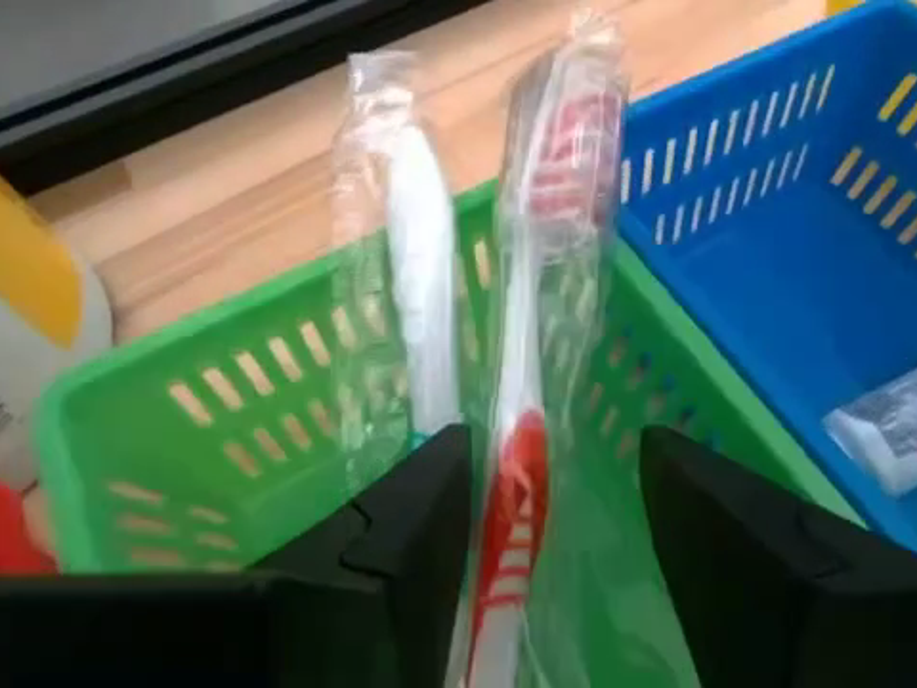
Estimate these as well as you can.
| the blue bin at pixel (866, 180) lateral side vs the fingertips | right |
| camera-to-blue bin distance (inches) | 8 |
